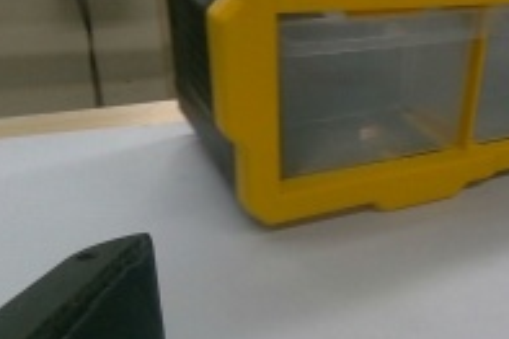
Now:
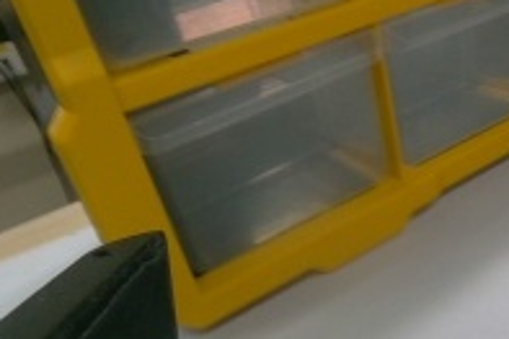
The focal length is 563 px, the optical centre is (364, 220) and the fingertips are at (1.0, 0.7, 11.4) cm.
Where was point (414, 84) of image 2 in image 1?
[492, 76]
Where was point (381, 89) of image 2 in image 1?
[474, 64]
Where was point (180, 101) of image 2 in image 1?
[320, 18]
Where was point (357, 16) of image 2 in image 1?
out of view
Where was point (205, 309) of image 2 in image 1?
[279, 208]
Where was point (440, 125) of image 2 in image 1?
[508, 115]
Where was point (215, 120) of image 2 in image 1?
[342, 44]
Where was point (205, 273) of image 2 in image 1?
[289, 177]
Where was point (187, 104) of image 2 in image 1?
[324, 23]
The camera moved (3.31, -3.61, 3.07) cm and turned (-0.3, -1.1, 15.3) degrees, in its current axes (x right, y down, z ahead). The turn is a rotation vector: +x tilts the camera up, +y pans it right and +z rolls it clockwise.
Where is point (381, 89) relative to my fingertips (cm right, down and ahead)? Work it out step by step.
In image 1: (474, 64)
Lens distortion: small
Without the rotation = (474, 64) rotated by (0.3, 1.1, -15.3) degrees = (440, 35)
Parallax in x = 440 - 381 = 59 px
Pixels from centre = 440 - 364 = 76 px
Depth = (focal length · move right - pixels from centre · move ahead) / parallax = (563 · 3.31 - 76 · 3.07) / 59 = (1863.53 - 233.32) / 59 = 1630.21 / 59 = 27.6 cm
Right of the camera = (x - centre x) · depth / focal length = (381 - 364) · 27.6 / 563 = 0.8 cm
Down from the camera = (y - centre y) · depth / focal length = (89 - 220) · 27.6 / 563 = -6.4 cm
Offset = (right, down, depth) - fingertips = (0.8, -6.4, 27.6) - (1.0, 0.7, 11.4) = (-0.2, -7.1, 16.2) cm
Would the fingertips close on that exact spot? no
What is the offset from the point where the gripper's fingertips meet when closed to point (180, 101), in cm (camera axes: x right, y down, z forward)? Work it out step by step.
In image 1: (320, 18)
Lens distortion: small
Without the rotation = (320, 18) rotated by (0.3, 1.1, -15.3) degrees = (279, 32)
Parallax in x = 279 - 180 = 99 px
Pixels from centre = 279 - 364 = -85 px
Depth = (focal length · move right - pixels from centre · move ahead) / parallax = (563 · 3.31 - (-85) · 3.07) / 99 = (1863.53 - (-260.95)) / 99 = 2124.48 / 99 = 21.5 cm
Right of the camera = (x - centre x) · depth / focal length = (180 - 364) · 21.5 / 563 = -7.0 cm
Down from the camera = (y - centre y) · depth / focal length = (101 - 220) · 21.5 / 563 = -4.5 cm
Offset = (right, down, depth) - fingertips = (-7.0, -4.5, 21.5) - (1.0, 0.7, 11.4) = (-8.0, -5.2, 10.1) cm
Would the fingertips close on that exact spot? no
